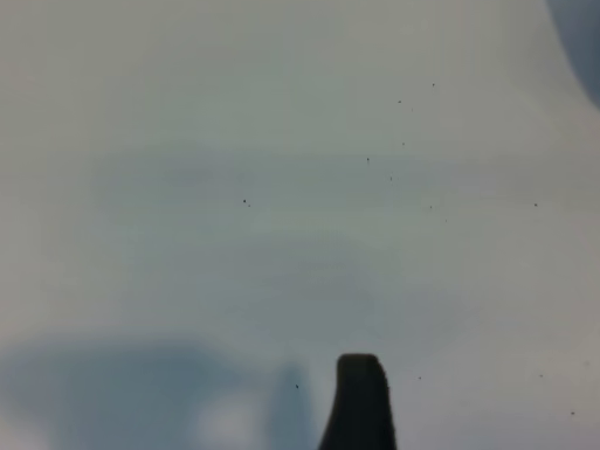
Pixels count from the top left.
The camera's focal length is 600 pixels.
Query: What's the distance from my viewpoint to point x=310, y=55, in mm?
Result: About 320 mm from the camera.
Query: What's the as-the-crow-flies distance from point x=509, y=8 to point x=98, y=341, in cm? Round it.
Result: Close to 28 cm.
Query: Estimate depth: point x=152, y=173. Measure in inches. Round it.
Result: Somewhere near 11 in.
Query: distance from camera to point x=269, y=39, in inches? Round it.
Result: The depth is 13 in.
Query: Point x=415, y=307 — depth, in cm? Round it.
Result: Roughly 26 cm from the viewpoint.
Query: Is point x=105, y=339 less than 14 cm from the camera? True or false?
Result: false
